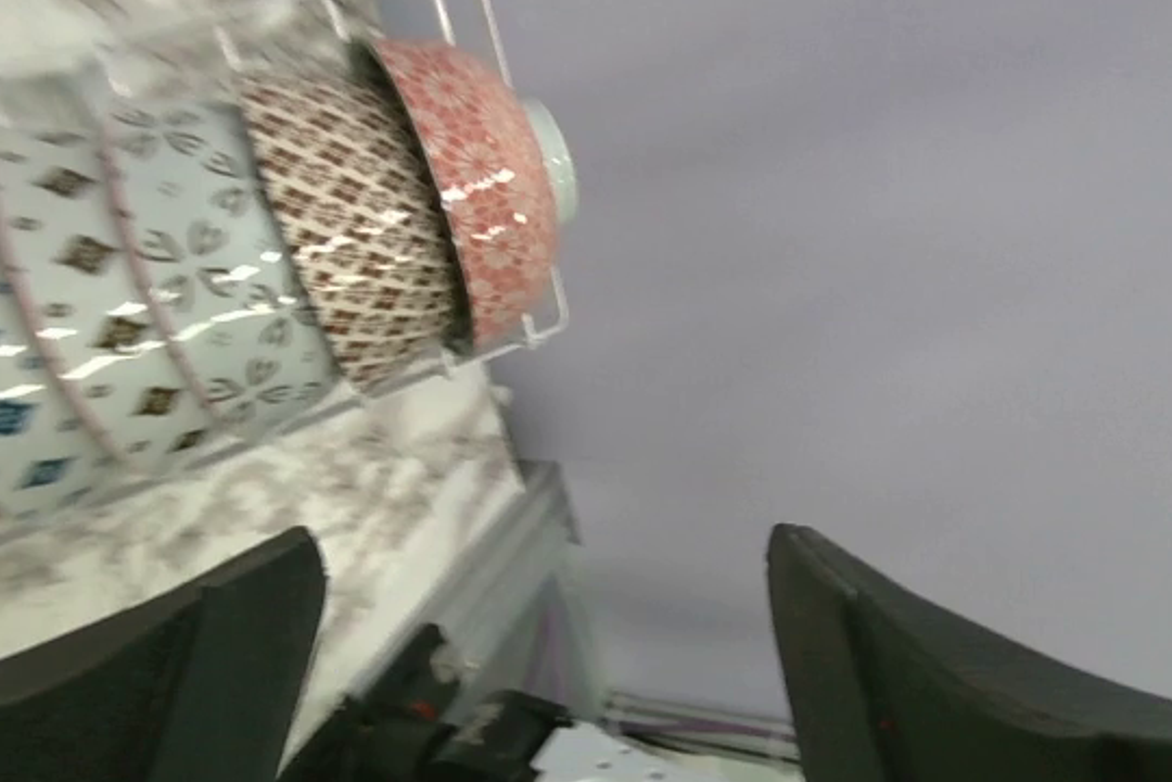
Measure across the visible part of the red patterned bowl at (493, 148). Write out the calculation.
Actual span ≈ 8.9 cm
Edge pixels: (449, 46), (539, 300)
Span in the image = √((539 - 449)² + (300 - 46)²) = 269 px
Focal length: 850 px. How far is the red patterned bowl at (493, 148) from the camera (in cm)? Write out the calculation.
Depth = focal length × actual span / span in the image = 850 × 8.9 / 269 = 28.1 cm
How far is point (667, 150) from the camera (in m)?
0.586
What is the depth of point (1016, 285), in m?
0.526
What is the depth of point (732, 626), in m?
0.787
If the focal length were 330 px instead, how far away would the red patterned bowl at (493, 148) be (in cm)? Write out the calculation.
Depth = focal length × actual span / span in the image = 330 × 8.9 / 269 = 10.9 cm
